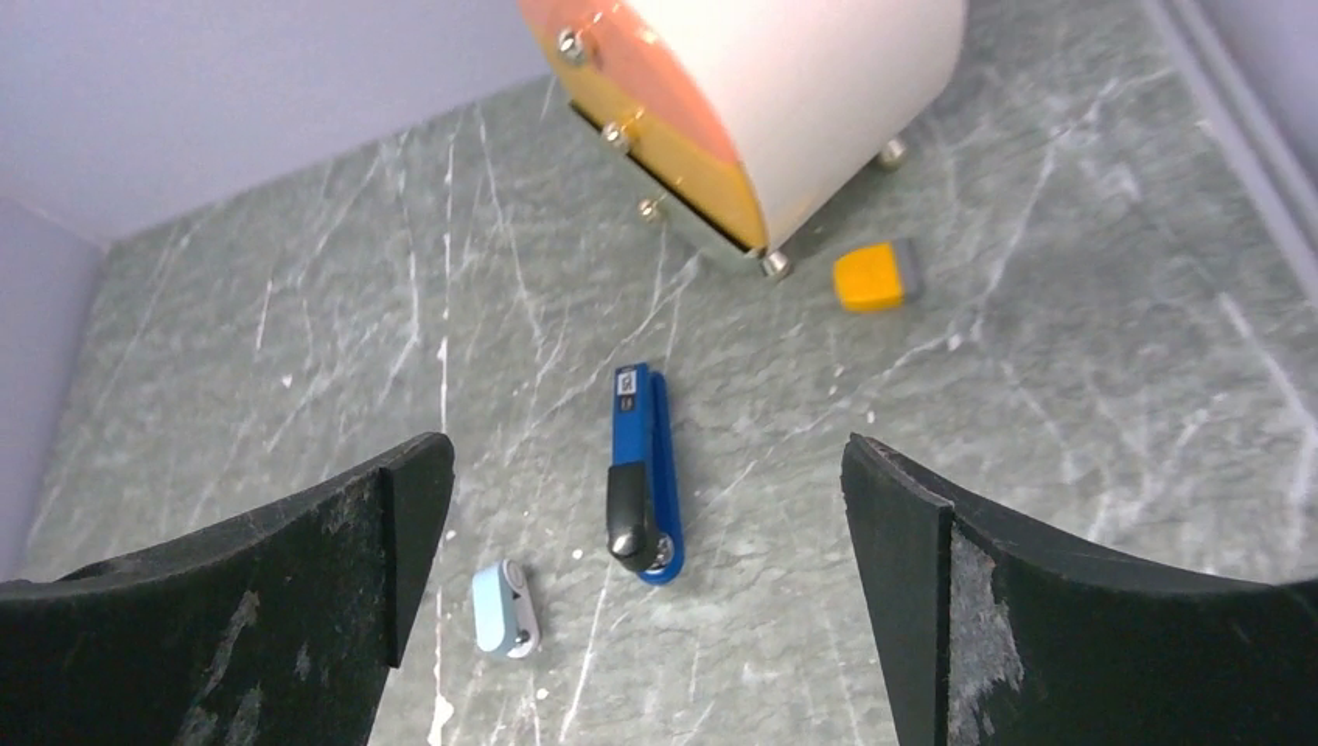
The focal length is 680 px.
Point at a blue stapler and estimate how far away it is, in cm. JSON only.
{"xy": [642, 519], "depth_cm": 41.7}
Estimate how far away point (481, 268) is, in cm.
61.8
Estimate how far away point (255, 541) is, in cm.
8.8
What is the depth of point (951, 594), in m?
0.092
